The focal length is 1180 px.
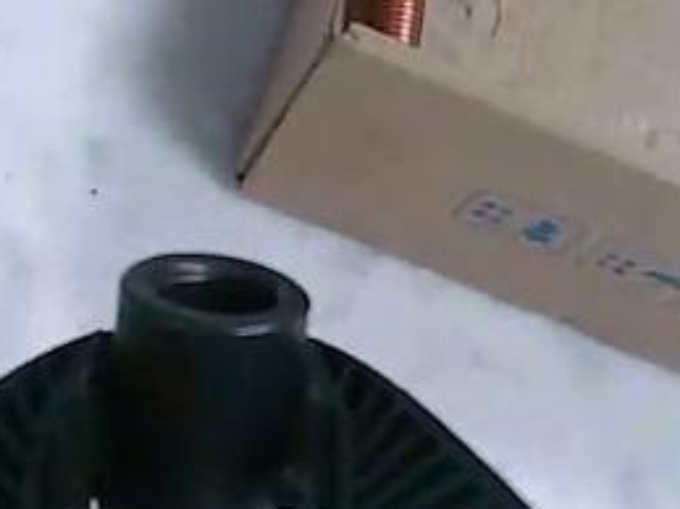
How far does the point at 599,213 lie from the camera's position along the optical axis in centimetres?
17.7

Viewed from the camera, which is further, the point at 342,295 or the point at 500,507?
the point at 342,295

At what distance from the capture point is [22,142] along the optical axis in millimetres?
191

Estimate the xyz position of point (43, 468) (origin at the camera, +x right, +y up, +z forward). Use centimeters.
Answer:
(-2.7, -1.9, 10.6)

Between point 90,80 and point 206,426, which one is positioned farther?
point 90,80

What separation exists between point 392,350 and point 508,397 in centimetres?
2.1

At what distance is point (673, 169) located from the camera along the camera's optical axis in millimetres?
167

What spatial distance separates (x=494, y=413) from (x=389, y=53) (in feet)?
0.229

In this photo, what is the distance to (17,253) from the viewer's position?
0.601ft

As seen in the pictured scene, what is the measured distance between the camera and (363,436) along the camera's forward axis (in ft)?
0.375

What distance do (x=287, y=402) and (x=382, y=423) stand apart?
0.010 m

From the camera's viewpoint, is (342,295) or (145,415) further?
(342,295)

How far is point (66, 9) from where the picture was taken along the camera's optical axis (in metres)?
0.204

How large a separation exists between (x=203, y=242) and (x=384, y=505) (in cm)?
9.6

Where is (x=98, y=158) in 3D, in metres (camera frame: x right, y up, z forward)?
(-0.040, 0.016, 0.194)

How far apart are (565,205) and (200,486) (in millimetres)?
82

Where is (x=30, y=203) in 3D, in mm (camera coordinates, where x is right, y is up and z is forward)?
(-50, 8, 187)

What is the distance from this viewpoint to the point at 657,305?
196 mm

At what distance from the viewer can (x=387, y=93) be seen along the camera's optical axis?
6.45 inches

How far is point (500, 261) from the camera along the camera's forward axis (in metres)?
0.197
